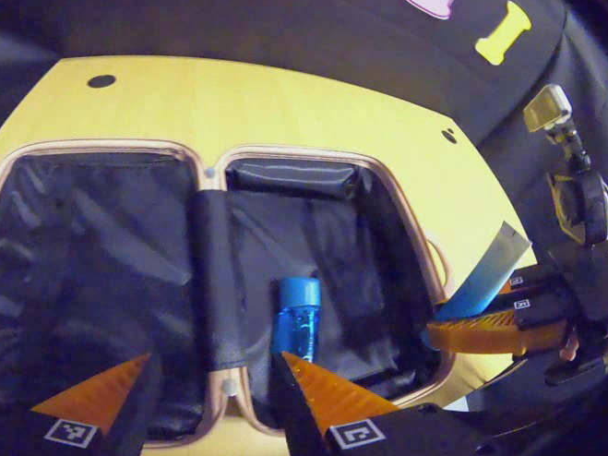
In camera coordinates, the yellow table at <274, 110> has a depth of 482 millimeters.
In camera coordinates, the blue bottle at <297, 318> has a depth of 261 millimeters.
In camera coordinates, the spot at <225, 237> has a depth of 245 millimeters.
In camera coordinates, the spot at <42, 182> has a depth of 219 millimeters.
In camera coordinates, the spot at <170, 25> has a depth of 403 millimeters.
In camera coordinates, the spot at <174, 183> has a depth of 277 millimeters.
